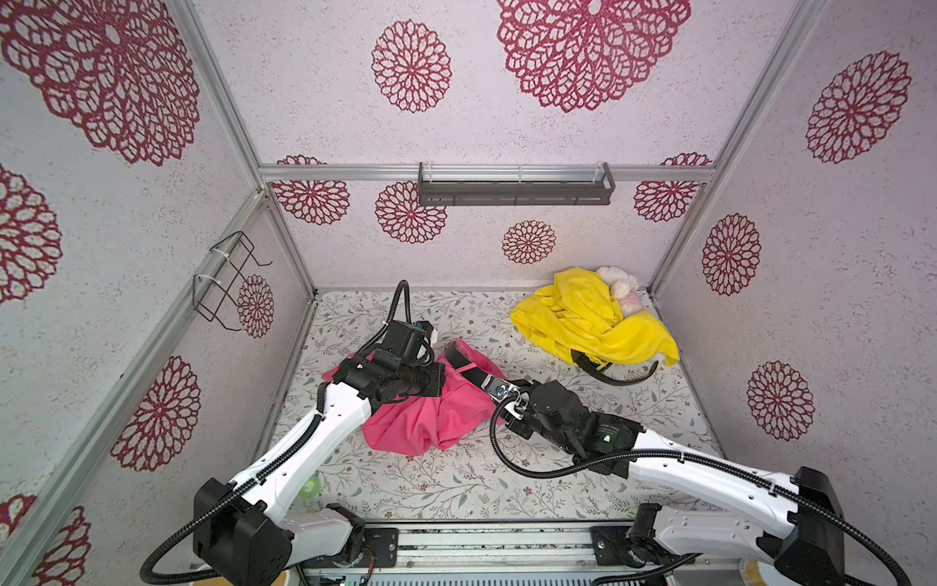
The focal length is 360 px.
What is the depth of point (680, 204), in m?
1.04
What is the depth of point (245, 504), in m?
0.41
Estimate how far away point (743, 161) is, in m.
0.89
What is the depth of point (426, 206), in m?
1.04
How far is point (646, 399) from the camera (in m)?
0.98
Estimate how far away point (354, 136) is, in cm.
88.6
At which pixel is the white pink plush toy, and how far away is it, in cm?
(623, 285), 102.5 cm
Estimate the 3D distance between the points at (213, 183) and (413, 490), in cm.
81.7
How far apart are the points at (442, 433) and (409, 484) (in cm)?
14.5
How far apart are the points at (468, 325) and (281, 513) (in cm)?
78.4
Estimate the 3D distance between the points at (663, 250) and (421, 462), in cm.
97.4
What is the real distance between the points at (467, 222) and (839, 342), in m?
0.86
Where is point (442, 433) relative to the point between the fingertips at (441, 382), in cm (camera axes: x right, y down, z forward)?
-0.1, 12.1, 3.4
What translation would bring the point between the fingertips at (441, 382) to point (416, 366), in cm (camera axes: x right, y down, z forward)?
-3.8, -4.9, -12.5
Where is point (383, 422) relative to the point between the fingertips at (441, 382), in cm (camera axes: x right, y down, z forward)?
-14.1, 10.2, 5.8
